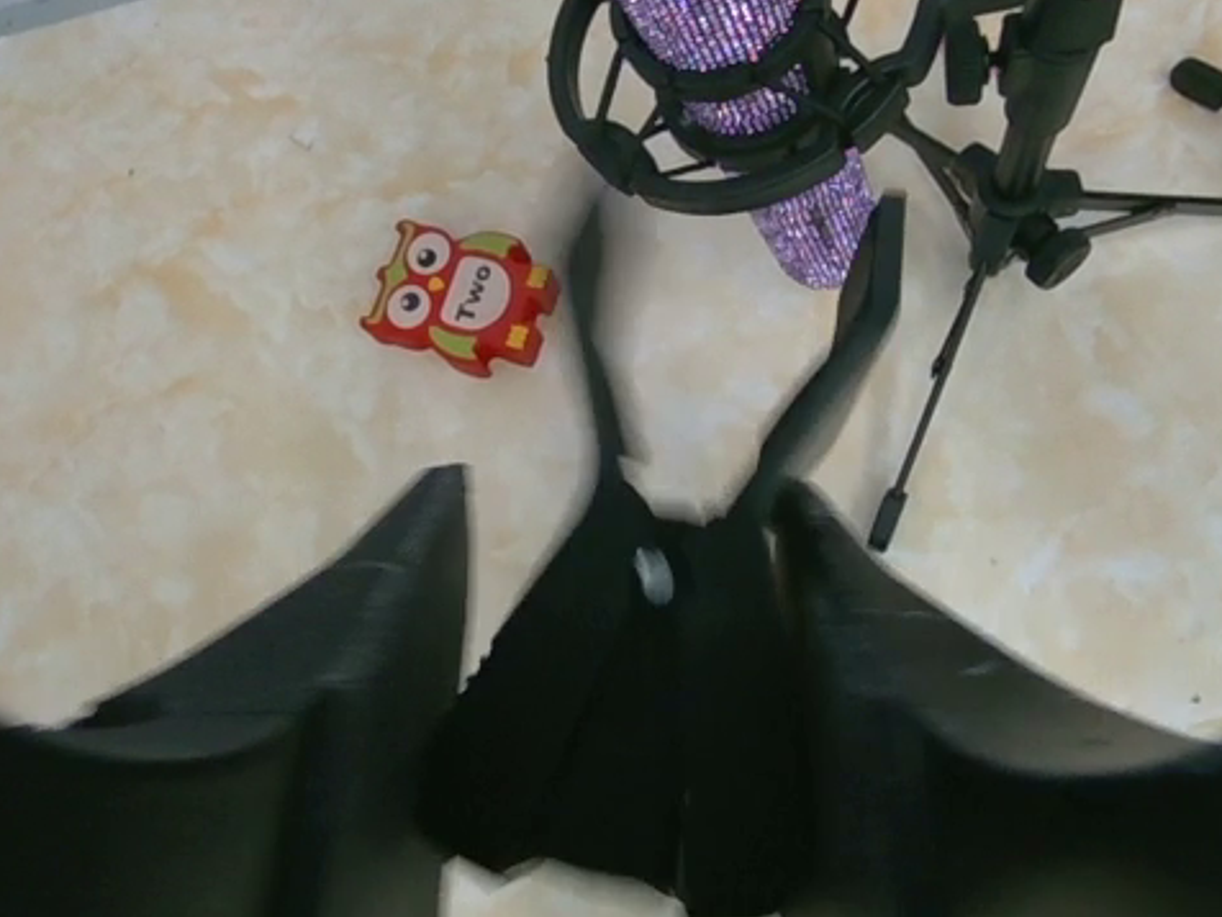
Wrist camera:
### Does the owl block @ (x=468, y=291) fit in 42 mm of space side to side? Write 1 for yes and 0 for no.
0

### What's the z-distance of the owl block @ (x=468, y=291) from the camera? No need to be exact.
About 17 in from the camera.

